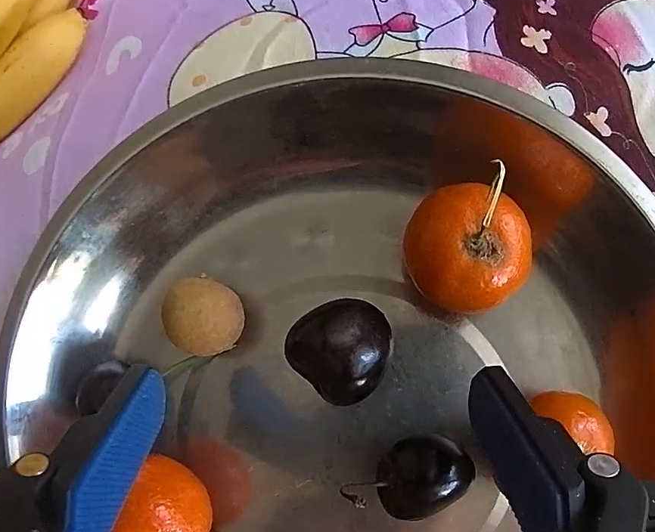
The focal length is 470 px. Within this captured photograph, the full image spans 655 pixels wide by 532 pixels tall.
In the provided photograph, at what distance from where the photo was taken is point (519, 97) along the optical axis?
0.400 feet

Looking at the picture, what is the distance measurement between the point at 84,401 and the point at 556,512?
0.145 metres

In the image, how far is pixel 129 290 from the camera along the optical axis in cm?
15.6

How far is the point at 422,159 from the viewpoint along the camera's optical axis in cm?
14.5

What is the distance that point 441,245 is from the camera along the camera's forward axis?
0.396 ft

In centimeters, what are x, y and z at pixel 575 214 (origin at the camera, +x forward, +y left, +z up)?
(12.7, -7.6, 1.5)

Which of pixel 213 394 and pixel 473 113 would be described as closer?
pixel 473 113

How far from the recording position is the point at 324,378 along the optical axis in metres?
0.126

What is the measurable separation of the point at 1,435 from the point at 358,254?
142mm

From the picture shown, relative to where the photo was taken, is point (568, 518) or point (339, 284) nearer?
point (568, 518)

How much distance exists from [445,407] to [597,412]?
49mm

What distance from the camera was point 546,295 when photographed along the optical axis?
0.457ft

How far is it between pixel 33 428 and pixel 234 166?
0.119 metres

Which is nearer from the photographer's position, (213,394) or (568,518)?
(568,518)

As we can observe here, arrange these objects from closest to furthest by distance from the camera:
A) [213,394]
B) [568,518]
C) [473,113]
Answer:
[568,518] < [473,113] < [213,394]

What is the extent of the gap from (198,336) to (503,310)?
0.315 ft

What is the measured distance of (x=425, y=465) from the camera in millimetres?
117

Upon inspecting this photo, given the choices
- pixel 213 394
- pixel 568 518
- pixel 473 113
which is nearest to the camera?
pixel 568 518

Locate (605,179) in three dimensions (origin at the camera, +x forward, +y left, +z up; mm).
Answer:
(115, -80, 24)

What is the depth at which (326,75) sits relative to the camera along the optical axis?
131 millimetres

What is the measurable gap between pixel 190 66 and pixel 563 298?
0.166 metres

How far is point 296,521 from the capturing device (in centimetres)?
14.0

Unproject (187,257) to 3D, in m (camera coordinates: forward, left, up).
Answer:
(0.159, 0.050, 0.003)
